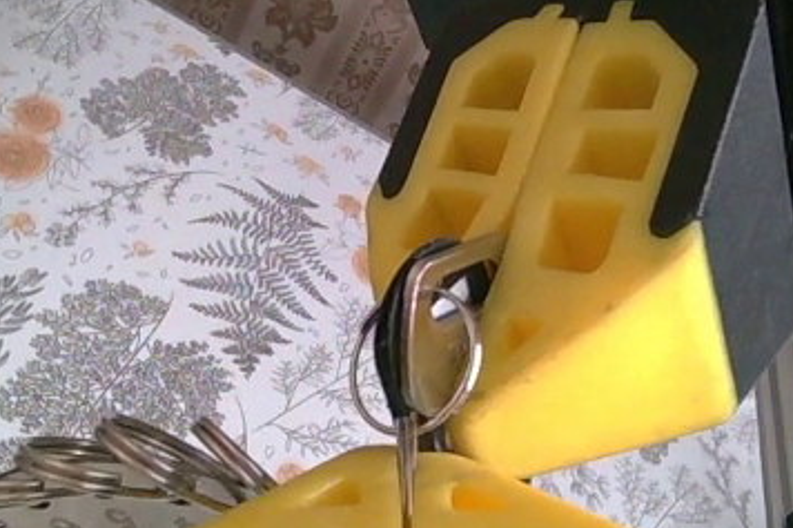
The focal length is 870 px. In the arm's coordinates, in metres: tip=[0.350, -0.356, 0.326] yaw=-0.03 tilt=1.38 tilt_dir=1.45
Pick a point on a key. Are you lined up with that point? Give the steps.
Key: pixel (424, 310)
Spot straight below the gripper: below the image
Offset right in the image ≈ -0.002 m
Offset up in the image ≈ 0.020 m
Image right, in the arm's axes = (cos(yaw), sin(yaw)) = (cos(-0.03), sin(-0.03)) = (1.000, -0.030)
Image up, in the arm's axes = (-sin(yaw), cos(yaw)) = (0.030, 1.000)
Move = offset right × image right + offset up × image up = -0.002 × (1.000, -0.030) + 0.020 × (0.030, 1.000) = (-0.001, 0.020) m
Goal = tip + move = (0.350, -0.356) + (-0.001, 0.020) = (0.349, -0.336) m
Distance to move = √((-0.001)² + 0.020²) = 0.02002 m
Lined up (within 0.02 m)? 0.02002 ≥ 0.02, so no
